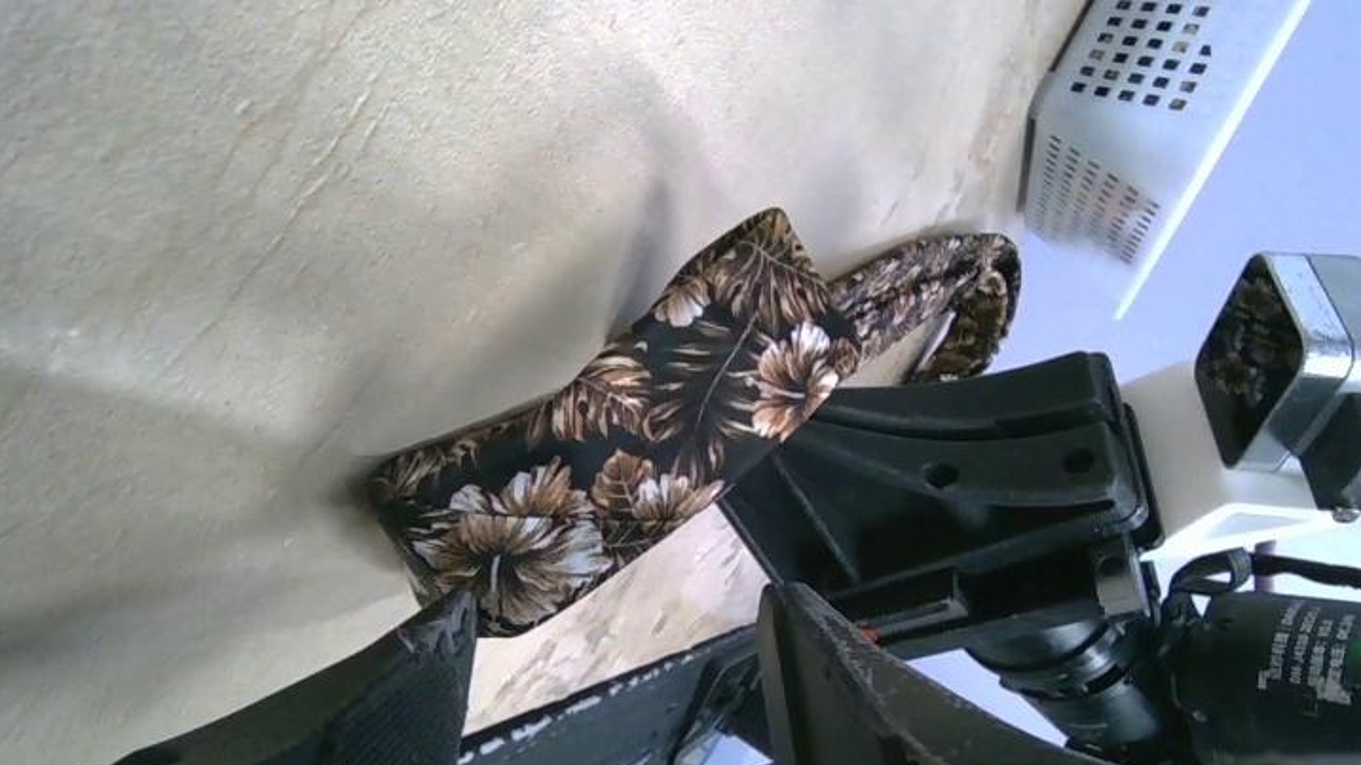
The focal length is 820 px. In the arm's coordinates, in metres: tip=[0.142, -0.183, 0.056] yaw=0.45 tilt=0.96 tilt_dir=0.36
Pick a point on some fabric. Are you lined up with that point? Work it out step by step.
Fabric: at (521, 503)
Where the gripper would land, going straight down: (596, 577)
Error right in the picture ≈ -0.002 m
Error up in the picture ≈ 0.016 m
Picture right, in the arm's axes = (cos(yaw), sin(yaw)) = (cos(0.45), sin(0.45)) = (0.900, 0.435)
Picture up, in the arm's axes = (-sin(yaw), cos(yaw)) = (-0.435, 0.900)
Move = error right · picture right + error up · picture up = -0.002 · (0.900, 0.435) + 0.016 · (-0.435, 0.900) = (-0.009, 0.014) m
Goal = tip + move = (0.142, -0.183) + (-0.009, 0.014) = (0.133, -0.169) m
Length of the move = √((-0.009)² + 0.014²) = 0.017 m
Lined up (within 0.02 m)? 0.017 < 0.02, so yes
